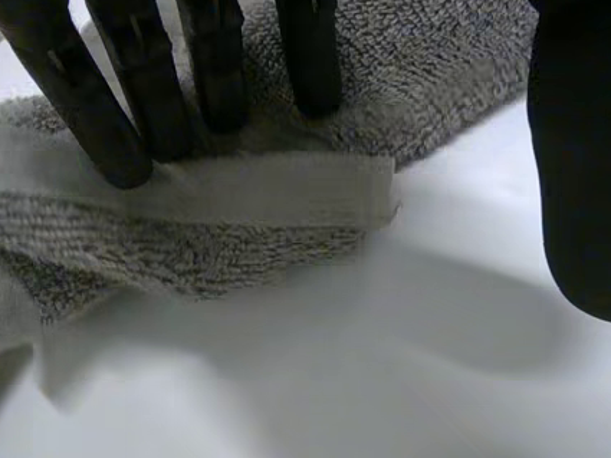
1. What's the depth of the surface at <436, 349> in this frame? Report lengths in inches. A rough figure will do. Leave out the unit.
5
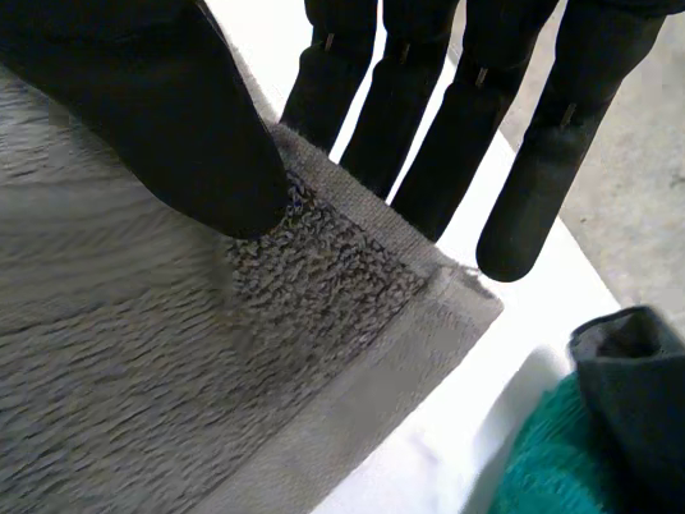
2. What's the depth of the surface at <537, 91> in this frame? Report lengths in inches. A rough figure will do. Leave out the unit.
20
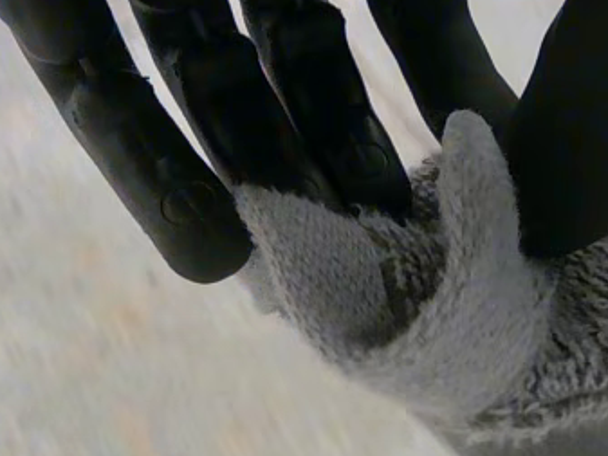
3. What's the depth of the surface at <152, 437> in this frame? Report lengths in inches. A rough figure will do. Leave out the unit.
21
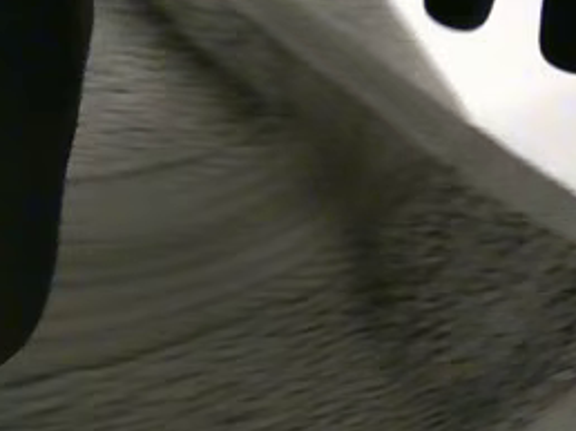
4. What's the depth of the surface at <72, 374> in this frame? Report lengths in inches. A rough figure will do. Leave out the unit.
7
